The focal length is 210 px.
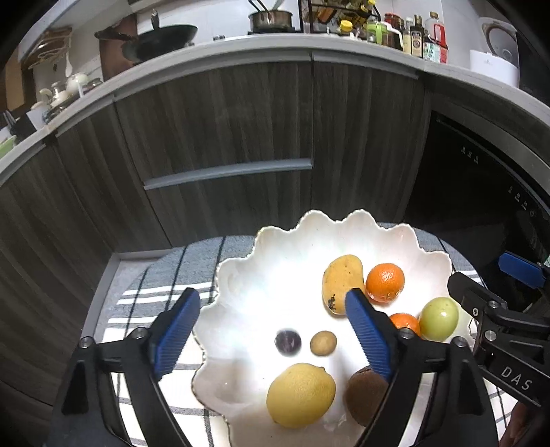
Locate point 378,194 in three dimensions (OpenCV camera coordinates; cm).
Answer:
(40.7, -15.0, 73.4)

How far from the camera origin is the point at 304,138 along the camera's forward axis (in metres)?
0.58

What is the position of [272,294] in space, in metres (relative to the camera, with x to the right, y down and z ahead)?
(-0.001, 0.069, 0.234)

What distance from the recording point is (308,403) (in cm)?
11.8

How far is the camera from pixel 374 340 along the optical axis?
0.07 meters

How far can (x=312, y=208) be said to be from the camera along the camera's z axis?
0.76m

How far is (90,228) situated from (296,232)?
3.206ft

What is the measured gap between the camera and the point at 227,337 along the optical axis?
0.18 m

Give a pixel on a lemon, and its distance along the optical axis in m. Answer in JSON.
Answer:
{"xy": [301, 394], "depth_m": 0.124}

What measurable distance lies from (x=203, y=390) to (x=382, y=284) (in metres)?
0.20

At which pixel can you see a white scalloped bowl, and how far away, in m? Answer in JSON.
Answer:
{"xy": [296, 241], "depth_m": 0.248}

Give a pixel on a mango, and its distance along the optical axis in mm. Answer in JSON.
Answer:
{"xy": [340, 282], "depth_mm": 210}

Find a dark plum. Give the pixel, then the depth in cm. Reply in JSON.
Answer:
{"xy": [288, 340], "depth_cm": 18.8}

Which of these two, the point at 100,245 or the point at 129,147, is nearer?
the point at 129,147

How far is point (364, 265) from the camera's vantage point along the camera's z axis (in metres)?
0.25

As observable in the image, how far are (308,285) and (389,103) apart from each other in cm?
60.9

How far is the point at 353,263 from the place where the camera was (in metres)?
0.23

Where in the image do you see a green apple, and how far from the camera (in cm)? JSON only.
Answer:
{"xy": [439, 318], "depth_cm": 14.6}

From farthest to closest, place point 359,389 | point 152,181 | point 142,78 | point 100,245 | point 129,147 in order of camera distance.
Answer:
1. point 100,245
2. point 152,181
3. point 129,147
4. point 142,78
5. point 359,389

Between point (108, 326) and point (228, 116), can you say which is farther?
point (228, 116)

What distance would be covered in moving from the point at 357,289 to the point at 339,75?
584 mm

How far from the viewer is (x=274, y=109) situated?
513 mm

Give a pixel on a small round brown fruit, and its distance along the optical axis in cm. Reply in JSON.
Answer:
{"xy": [323, 342], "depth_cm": 18.3}
